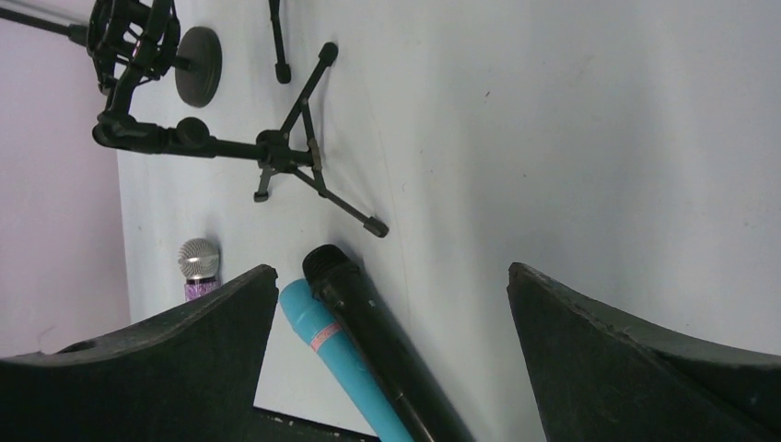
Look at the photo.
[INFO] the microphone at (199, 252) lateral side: left
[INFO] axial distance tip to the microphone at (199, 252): 21.2 cm
